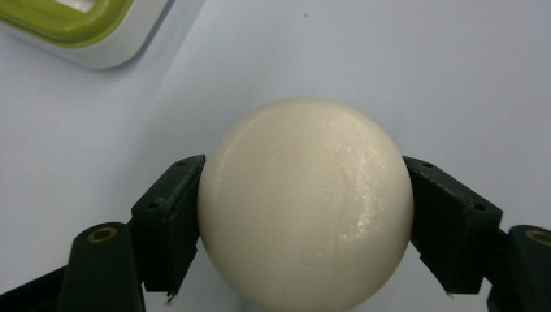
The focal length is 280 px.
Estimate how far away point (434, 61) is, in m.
0.148
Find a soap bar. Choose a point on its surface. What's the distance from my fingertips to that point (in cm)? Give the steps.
Where the fingertips would meet: pixel (299, 174), depth ≈ 11.4 cm
Soap bar: pixel (304, 204), depth ≈ 7.3 cm
Forward = object depth − fingertip depth = 7.3 − 11.4 = -4.1 cm
Right of the fingertips ≈ -0.2 cm
Down from the fingertips ≈ 0.5 cm
Straight-line distance = √(forward² + right² + down²) = √((-4.1)² + (-0.2)² + 0.5²) = 4.1 cm
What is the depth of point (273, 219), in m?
0.073
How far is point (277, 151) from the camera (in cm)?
7.7
